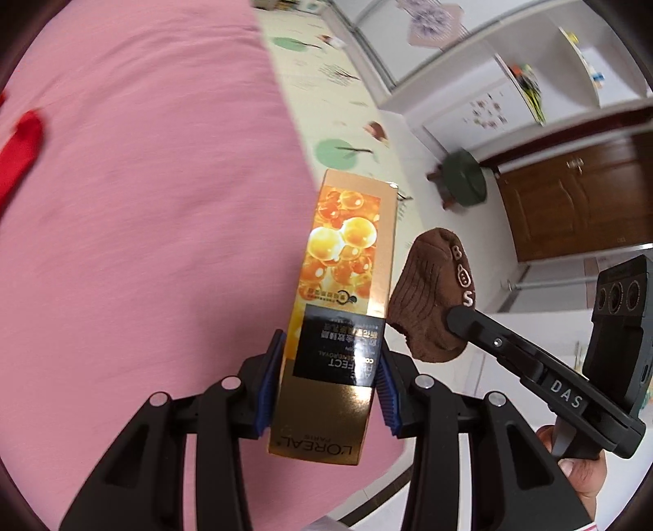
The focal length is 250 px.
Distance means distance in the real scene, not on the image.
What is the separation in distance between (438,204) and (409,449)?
4.428 feet

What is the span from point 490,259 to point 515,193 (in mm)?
829

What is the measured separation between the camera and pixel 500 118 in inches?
34.19

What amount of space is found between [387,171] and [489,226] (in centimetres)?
113.9

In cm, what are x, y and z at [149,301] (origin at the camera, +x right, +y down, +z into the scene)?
(-14.9, 2.4, 17.3)

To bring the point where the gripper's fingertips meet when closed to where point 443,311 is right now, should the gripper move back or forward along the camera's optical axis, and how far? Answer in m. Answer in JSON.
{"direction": "forward", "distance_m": 0.025}

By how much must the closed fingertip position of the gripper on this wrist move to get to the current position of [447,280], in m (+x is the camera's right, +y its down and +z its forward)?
(0.081, -0.030, 0.025)

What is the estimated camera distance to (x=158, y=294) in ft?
0.582

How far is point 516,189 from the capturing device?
171.7 centimetres

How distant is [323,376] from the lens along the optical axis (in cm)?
9.1

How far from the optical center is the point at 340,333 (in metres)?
0.096

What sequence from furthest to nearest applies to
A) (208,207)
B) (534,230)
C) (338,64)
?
(534,230)
(338,64)
(208,207)

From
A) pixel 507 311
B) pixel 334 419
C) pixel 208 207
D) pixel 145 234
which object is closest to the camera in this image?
pixel 334 419

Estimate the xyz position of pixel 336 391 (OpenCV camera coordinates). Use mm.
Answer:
(3, 46, 90)

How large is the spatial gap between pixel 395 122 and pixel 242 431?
4.876ft

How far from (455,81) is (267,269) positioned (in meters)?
1.362

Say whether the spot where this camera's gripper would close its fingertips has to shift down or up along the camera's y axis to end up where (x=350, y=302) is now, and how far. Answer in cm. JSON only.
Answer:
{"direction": "up", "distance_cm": 2.3}

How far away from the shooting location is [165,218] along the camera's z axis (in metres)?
0.186

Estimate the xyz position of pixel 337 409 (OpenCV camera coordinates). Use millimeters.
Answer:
(4, 53, 89)

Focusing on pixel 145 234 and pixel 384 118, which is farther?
pixel 384 118

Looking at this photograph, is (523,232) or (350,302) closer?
(350,302)

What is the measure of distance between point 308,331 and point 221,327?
13.9 centimetres

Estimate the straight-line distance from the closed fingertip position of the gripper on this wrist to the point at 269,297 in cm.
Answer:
11.3

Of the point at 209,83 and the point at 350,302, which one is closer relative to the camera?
the point at 350,302

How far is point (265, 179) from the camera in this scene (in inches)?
9.53

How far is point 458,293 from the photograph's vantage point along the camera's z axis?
152 millimetres

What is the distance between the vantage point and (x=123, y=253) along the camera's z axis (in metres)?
0.164
